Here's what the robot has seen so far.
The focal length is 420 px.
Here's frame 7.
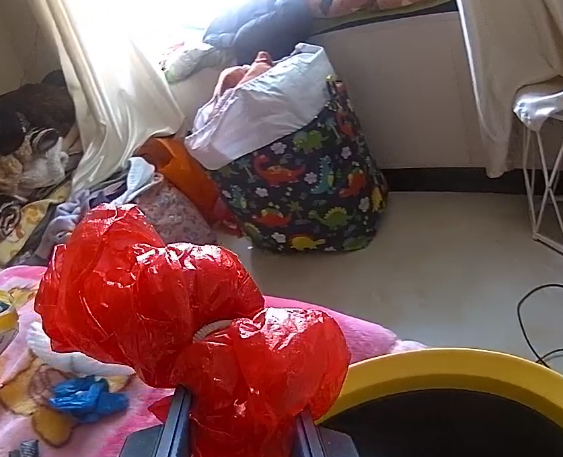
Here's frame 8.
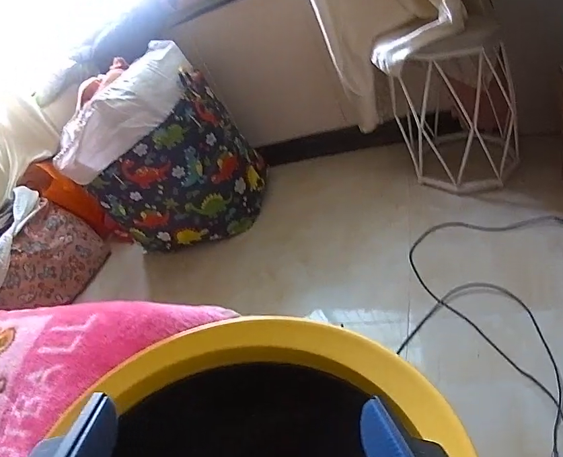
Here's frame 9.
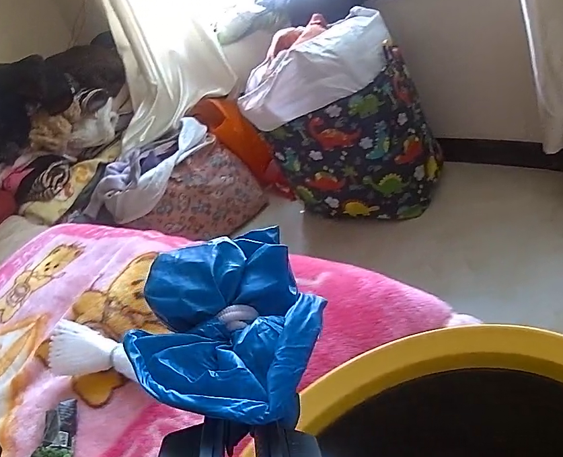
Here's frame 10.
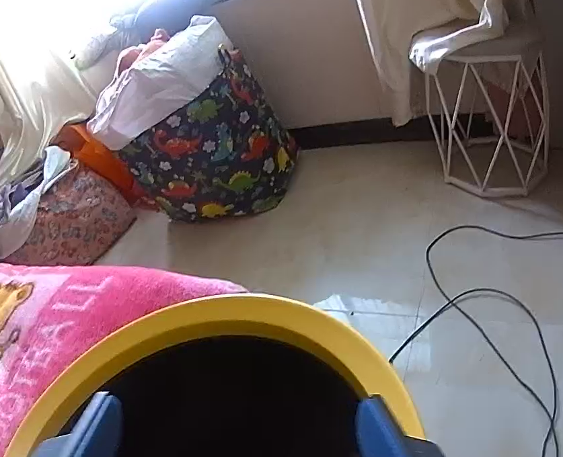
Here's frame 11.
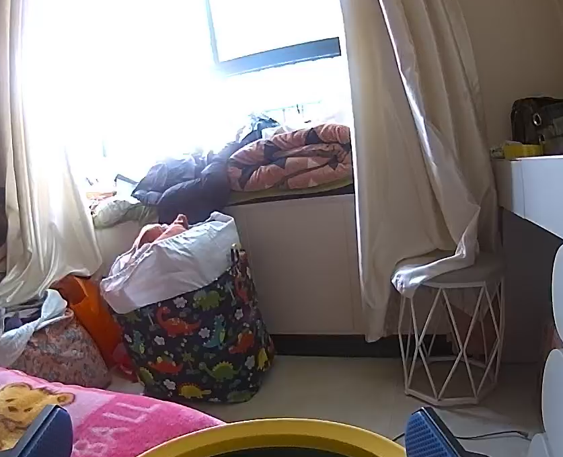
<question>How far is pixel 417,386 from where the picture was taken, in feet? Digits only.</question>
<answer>4.1</answer>
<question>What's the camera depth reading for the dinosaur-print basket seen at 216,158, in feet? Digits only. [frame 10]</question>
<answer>3.9</answer>
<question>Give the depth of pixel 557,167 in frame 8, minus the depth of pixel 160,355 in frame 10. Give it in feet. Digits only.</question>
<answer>2.4</answer>
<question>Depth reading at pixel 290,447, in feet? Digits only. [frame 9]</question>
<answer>0.3</answer>
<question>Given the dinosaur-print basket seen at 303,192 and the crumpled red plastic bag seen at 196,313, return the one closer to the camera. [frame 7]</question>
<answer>crumpled red plastic bag</answer>
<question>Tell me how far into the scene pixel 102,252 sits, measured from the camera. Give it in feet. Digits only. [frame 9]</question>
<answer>2.0</answer>
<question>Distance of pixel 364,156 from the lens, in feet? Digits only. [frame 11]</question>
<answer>4.2</answer>
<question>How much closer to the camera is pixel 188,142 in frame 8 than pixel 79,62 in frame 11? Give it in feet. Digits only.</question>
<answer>4.2</answer>
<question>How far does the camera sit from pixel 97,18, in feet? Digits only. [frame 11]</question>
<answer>8.4</answer>
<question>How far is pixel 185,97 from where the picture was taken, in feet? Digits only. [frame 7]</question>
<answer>5.7</answer>
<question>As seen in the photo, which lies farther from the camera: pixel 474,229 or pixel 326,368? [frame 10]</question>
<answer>pixel 474,229</answer>
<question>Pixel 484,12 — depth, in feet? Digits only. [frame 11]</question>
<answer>3.9</answer>
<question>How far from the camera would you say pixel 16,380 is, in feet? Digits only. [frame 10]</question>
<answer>1.0</answer>
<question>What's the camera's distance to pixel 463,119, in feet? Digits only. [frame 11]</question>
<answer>3.8</answer>
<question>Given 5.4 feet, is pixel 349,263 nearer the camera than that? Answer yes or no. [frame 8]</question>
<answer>Yes.</answer>
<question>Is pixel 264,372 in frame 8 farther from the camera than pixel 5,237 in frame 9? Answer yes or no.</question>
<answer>No.</answer>
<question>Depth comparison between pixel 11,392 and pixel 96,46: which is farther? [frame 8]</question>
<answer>pixel 96,46</answer>
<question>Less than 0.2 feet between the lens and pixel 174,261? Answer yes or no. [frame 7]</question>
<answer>No.</answer>
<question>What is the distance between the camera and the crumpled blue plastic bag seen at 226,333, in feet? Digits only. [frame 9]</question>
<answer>0.4</answer>
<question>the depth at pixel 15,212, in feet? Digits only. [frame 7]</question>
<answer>5.0</answer>
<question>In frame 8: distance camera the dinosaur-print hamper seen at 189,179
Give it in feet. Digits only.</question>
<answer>3.8</answer>
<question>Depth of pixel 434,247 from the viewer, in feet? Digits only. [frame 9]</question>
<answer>3.7</answer>
